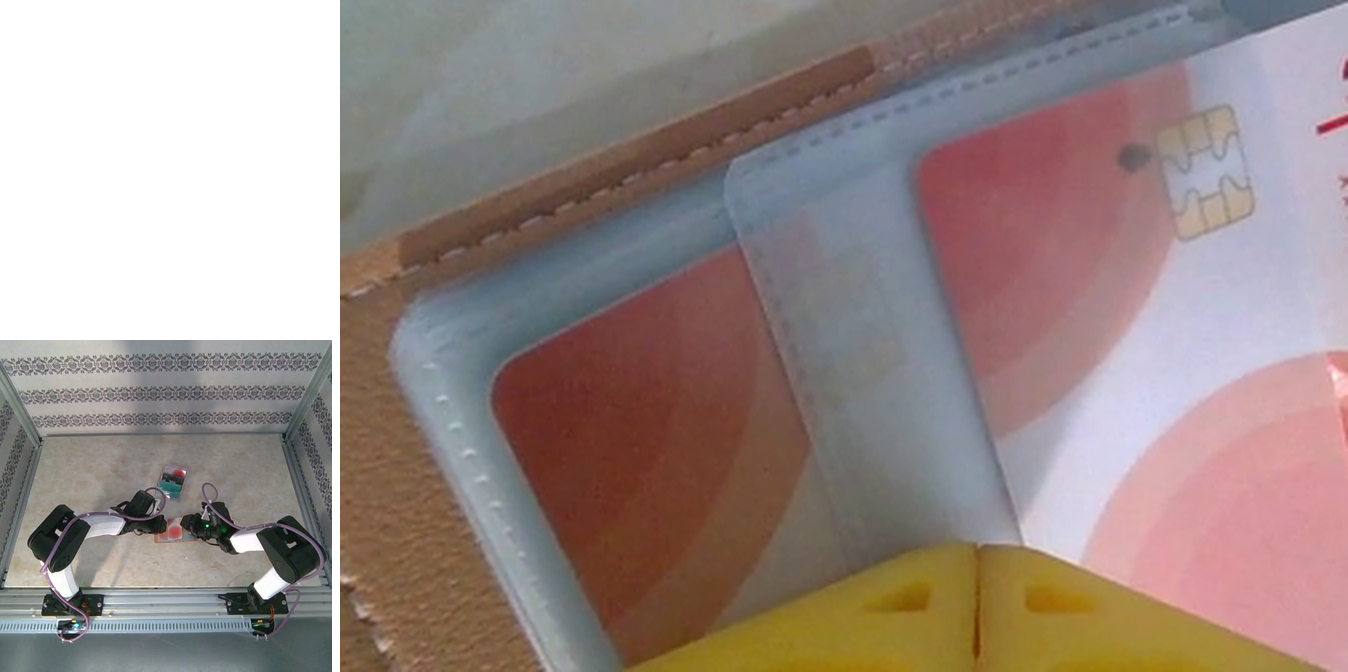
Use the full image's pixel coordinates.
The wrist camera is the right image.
Q1. How big is the sideways gap from the hand to the protruding red-and-white card near (1253, 371), and which way? Measure in mm.
A1. right by 27

Q2. Along the gripper's forward direction, how far do the fingertips have left to the protruding red-and-white card near (1253, 371)? Measure in mm. Just the number.
A2. 16

Q3. End effector frame, image vertical: up or down toward the protruding red-and-white card near (1253, 371)?
A3. up

